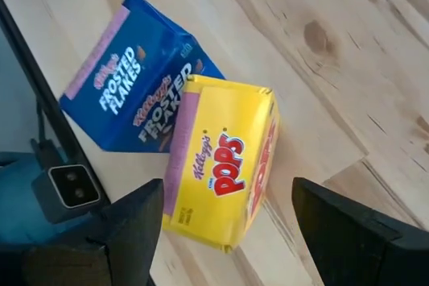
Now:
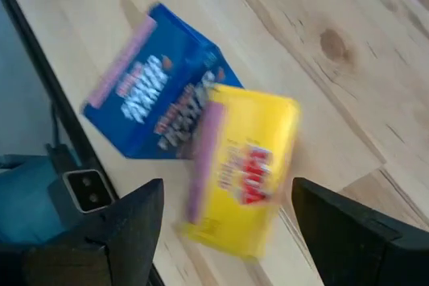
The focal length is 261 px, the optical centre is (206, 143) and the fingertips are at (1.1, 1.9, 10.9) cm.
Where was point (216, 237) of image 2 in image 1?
[193, 227]
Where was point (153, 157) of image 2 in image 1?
[133, 150]
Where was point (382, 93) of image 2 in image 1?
[364, 84]
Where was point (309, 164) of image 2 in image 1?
[295, 157]
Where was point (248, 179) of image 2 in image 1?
[223, 168]
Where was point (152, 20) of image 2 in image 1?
[126, 10]
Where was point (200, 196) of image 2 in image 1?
[175, 186]
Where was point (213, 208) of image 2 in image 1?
[189, 198]
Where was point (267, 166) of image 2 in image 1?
[242, 155]
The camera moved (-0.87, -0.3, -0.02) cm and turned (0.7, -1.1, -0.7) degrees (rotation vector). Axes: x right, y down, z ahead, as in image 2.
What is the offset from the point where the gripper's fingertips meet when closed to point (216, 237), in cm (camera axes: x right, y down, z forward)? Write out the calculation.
Same point in image 1: (193, 227)
Lens distortion: small
With the camera's turn undone = (193, 227) rotated by (-0.7, 1.1, 0.7) degrees = (197, 230)
Shift in x = 197 - 216 = -19 px
Pixels from centre = 197 - 206 = -9 px
Depth = (focal length * move right - pixels from centre * move ahead) / shift = (261 * (-0.87) - (-9) * (-0.02)) / (-19) = (-227.07 - 0.18) / (-19) = -227.25 / (-19) = 12.0 cm
Right of the camera = (x - centre x) * depth / focal length = (216 - 206) * 12.0 / 261 = 0.5 cm
Down from the camera = (y - centre y) * depth / focal length = (237 - 143) * 12.0 / 261 = 4.3 cm
Offset = (right, down, depth) - fingertips = (0.5, 4.3, 12.0) - (1.1, 1.9, 10.9) = (-0.6, 2.4, 1.1) cm
If I closed now, would that point be between the fingertips? no
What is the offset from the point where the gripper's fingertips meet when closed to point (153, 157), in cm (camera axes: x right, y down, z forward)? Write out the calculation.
Same point in image 1: (133, 150)
Lens distortion: small
With the camera's turn undone = (133, 150) rotated by (-0.7, 1.1, 0.7) degrees = (138, 152)
Shift in x = 138 - 153 = -15 px
Pixels from centre = 138 - 206 = -68 px
Depth = (focal length * move right - pixels from centre * move ahead) / shift = (261 * (-0.87) - (-68) * (-0.02)) / (-15) = (-227.07 - 1.36) / (-15) = -228.43 / (-15) = 15.2 cm
Right of the camera = (x - centre x) * depth / focal length = (153 - 206) * 15.2 / 261 = -3.1 cm
Down from the camera = (y - centre y) * depth / focal length = (157 - 143) * 15.2 / 261 = 0.8 cm
Offset = (right, down, depth) - fingertips = (-3.1, 0.8, 15.2) - (1.1, 1.9, 10.9) = (-4.2, -1.1, 4.3) cm
If I closed now, would that point be between the fingertips? no
